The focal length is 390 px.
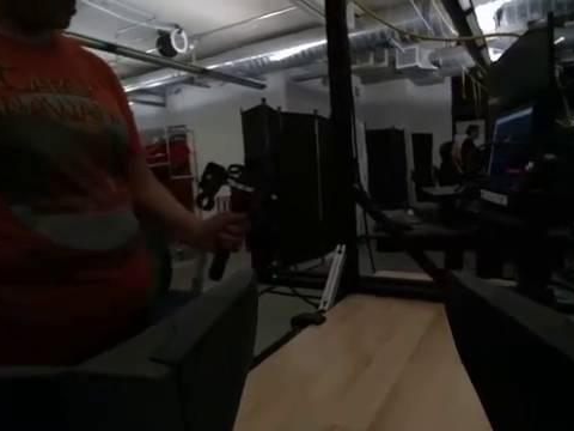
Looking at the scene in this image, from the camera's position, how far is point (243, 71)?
213.51 inches

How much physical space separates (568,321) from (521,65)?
1.464 m

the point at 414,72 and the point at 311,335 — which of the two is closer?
the point at 311,335

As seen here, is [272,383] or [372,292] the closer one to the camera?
[272,383]

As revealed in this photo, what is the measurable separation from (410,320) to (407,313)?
0.108 feet

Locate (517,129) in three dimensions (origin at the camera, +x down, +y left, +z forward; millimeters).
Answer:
(-273, -733, 1176)

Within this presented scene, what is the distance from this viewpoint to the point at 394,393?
46.5 centimetres

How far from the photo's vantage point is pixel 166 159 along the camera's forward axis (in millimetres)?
5691

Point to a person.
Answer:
(43, 180)

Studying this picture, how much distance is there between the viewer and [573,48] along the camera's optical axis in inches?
161.91

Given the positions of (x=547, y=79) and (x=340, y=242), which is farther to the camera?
(x=547, y=79)

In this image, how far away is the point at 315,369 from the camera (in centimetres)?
54.3

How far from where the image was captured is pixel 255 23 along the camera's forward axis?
487.0 centimetres

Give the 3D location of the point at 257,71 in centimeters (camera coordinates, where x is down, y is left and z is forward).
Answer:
(-199.0, 39.2, 544.2)

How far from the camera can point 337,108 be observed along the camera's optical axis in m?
0.808

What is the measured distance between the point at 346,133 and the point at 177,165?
16.957ft

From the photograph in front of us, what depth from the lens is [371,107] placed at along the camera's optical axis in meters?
5.165

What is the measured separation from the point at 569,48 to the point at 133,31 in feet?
16.504
